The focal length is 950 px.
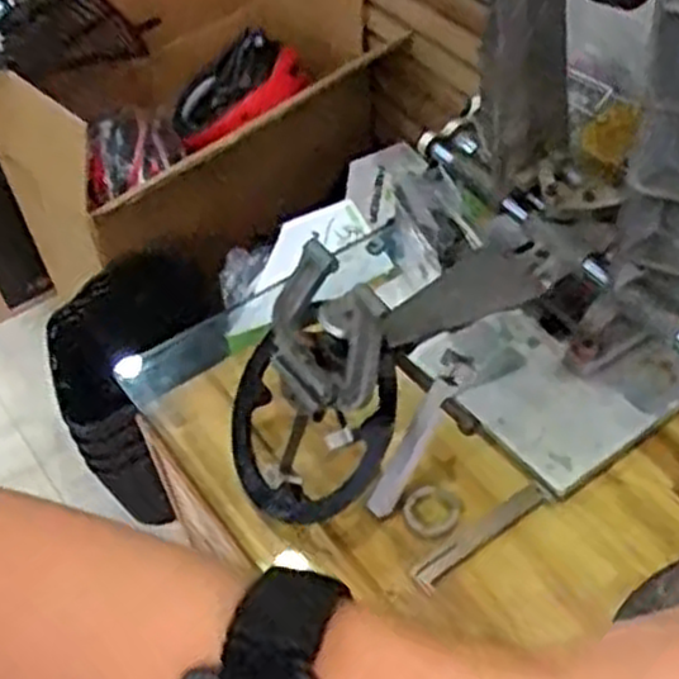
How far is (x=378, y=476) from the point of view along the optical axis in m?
0.742

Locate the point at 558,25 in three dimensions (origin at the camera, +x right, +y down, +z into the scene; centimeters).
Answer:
(18.1, -26.0, 79.2)

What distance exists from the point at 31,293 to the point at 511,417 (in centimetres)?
160.9

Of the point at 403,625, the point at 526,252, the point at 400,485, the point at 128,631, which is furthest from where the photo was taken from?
the point at 526,252

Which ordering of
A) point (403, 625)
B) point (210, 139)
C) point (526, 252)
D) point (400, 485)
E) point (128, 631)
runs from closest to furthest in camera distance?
point (403, 625) < point (128, 631) < point (400, 485) < point (526, 252) < point (210, 139)

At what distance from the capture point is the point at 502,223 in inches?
34.61

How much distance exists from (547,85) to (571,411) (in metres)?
0.282

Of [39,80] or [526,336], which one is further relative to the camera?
[39,80]

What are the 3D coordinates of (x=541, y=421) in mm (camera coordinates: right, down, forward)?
(174, 70, 810)

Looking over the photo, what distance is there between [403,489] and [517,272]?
219mm

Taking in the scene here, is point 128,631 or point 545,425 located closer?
point 128,631

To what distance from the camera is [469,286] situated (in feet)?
2.669

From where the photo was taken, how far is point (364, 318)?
26.56 inches

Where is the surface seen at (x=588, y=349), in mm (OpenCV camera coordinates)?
(219, 8, 827)

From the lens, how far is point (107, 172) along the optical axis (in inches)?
70.95

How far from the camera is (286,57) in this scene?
5.960 feet

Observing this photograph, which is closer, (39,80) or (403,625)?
(403,625)

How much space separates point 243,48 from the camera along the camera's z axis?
6.029ft

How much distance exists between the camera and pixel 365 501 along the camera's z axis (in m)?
0.760

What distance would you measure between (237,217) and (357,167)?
0.272 metres

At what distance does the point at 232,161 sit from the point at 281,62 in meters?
0.234

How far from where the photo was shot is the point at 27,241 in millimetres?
2122

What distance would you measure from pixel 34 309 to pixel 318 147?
31.79 inches
